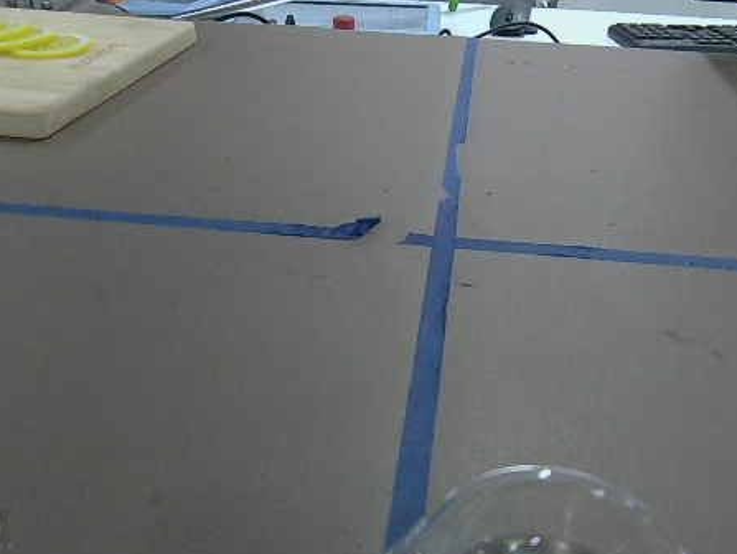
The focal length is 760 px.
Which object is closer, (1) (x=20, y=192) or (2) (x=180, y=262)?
(2) (x=180, y=262)

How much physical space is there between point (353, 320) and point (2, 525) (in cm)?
13.7

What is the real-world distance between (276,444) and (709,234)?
0.248 metres

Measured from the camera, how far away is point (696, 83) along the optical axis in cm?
59.7

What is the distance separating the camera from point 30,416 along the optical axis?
254mm

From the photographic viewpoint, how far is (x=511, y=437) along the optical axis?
0.245m

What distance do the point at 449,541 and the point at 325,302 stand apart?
5.00 inches

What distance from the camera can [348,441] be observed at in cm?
24.4

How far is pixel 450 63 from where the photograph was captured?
0.624 metres

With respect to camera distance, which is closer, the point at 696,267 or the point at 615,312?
the point at 615,312

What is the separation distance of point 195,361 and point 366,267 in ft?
0.299

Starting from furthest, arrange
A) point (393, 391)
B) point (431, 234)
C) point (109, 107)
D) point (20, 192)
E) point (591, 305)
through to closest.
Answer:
1. point (109, 107)
2. point (20, 192)
3. point (431, 234)
4. point (591, 305)
5. point (393, 391)

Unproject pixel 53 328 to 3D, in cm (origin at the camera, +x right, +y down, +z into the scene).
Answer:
(-11.8, 1.9, 29.6)

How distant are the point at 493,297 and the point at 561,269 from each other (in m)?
0.042

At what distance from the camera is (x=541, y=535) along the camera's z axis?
21.1 cm

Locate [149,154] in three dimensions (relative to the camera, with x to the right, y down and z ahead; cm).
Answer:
(-12.4, -7.0, 44.2)

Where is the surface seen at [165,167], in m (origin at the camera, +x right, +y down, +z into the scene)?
(-0.111, -0.060, 0.427)

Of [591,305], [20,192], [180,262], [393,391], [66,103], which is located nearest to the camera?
[393,391]

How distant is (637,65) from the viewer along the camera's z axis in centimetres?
63.4

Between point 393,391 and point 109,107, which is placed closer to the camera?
point 393,391

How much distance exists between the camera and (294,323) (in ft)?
0.985

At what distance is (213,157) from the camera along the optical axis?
440 millimetres

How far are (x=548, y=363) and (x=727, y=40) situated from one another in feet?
3.249
